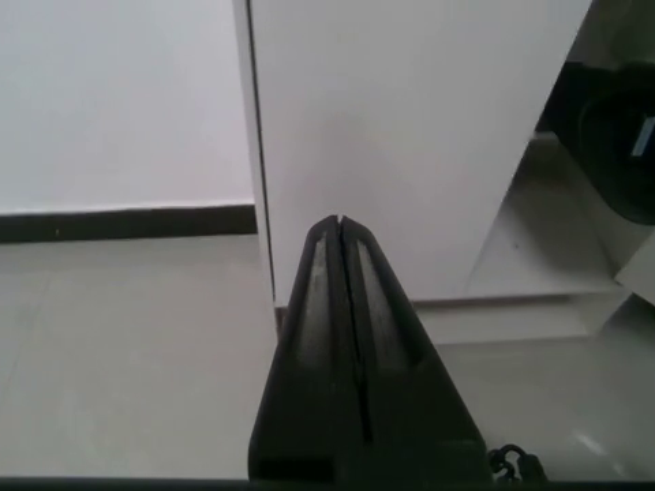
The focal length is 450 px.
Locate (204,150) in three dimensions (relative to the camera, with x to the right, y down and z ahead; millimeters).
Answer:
(-158, -120, 551)

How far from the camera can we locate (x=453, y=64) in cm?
28.2

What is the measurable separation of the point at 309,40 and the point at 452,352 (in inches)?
17.19

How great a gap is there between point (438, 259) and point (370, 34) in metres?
0.222

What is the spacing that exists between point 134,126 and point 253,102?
0.301m

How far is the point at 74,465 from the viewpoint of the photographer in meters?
0.451

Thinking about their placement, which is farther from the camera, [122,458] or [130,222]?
[130,222]

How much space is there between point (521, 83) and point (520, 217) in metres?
0.281

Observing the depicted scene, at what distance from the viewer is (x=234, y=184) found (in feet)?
1.943

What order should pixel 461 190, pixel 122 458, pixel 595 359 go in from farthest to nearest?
pixel 595 359 > pixel 122 458 > pixel 461 190

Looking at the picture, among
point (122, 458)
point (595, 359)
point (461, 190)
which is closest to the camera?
point (461, 190)

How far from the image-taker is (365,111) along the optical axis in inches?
11.75

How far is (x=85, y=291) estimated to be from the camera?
1.904ft

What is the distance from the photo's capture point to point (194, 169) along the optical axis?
1.868ft

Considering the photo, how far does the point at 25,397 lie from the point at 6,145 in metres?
0.307

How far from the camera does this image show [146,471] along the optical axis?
454 mm

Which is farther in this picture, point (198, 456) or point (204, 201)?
point (204, 201)

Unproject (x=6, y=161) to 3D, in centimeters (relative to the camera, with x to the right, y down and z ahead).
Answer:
(-40.7, -10.6, 53.1)

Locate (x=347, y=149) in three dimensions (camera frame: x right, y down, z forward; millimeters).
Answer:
(13, -69, 319)

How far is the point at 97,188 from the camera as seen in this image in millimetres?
573

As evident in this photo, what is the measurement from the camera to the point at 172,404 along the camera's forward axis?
1.635ft

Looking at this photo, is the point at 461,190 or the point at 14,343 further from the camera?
the point at 14,343

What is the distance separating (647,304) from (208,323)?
0.601 meters
